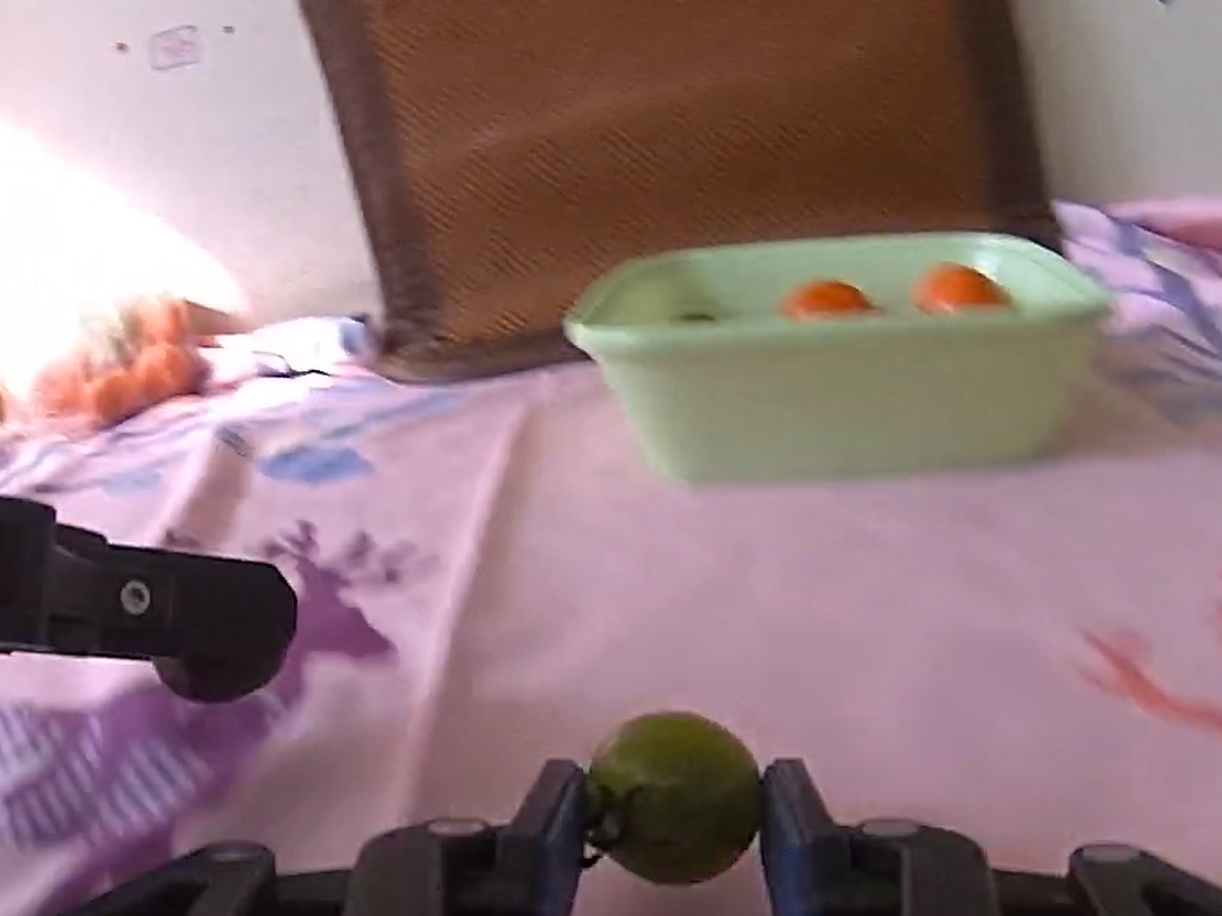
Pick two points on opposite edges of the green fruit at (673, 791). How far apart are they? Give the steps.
True span ≈ 2.5 cm
Opposite edges: (673, 713), (673, 885)
Span in the image = 885 - 713 = 172 px
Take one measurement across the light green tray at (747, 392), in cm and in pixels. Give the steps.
True span ≈ 14.9 cm
Opposite edges: (604, 373), (1094, 343)
Span in the image = √((1094 - 604)² + (373 - 343)²) = 491 px
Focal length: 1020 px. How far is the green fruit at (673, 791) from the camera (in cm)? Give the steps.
Distance from the camera = focal length · true span / span in the image = 1020 · 2.5 / 172 = 14.8 cm
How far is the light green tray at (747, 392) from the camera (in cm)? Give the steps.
Distance from the camera = focal length · true span / span in the image = 1020 · 14.9 / 491 = 31.0 cm
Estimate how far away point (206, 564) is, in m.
0.178
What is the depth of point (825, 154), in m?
0.527
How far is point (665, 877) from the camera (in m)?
0.140
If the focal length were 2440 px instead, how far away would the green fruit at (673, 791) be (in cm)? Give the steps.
Distance from the camera = focal length · true span / span in the image = 2440 · 2.5 / 172 = 35.5 cm
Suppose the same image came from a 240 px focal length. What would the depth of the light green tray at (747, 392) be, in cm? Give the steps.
Distance from the camera = focal length · true span / span in the image = 240 · 14.9 / 491 = 7.3 cm
